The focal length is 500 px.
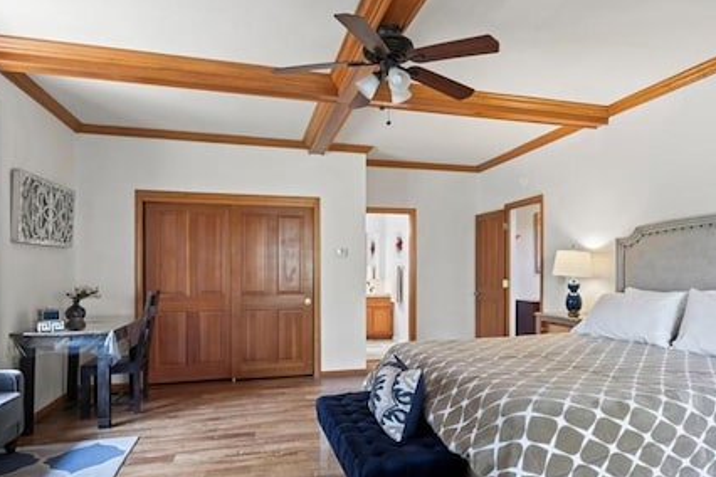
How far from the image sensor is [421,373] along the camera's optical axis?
2.36 metres

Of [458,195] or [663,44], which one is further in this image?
[458,195]

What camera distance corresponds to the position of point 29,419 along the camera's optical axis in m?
3.75

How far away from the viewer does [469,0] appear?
2.68m

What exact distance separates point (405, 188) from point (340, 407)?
434 cm

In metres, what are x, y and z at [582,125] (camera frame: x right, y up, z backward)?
(2.06, 1.03, -4.45)

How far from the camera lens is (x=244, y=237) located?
5630mm

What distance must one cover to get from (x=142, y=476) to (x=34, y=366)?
4.93 ft

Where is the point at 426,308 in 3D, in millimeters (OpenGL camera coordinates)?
(961, -977, -6788)

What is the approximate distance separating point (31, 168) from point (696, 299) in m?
5.01

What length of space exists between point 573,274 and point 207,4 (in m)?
3.55

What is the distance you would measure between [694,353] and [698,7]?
195 centimetres

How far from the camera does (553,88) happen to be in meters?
3.96

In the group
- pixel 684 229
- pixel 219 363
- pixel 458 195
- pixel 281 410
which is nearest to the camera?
pixel 684 229

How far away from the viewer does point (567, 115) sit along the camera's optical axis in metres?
4.33

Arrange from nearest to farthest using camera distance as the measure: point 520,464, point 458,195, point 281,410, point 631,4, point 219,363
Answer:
point 520,464 → point 631,4 → point 281,410 → point 219,363 → point 458,195

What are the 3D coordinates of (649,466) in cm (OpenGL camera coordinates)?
(111, -87, -174)

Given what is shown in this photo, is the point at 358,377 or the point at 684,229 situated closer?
the point at 684,229

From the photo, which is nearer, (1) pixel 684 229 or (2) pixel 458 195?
(1) pixel 684 229

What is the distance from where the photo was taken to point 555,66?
351 centimetres

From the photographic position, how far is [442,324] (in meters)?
6.84

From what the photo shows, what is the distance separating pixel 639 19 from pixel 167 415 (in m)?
4.46

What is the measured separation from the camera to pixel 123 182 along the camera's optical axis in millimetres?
5421
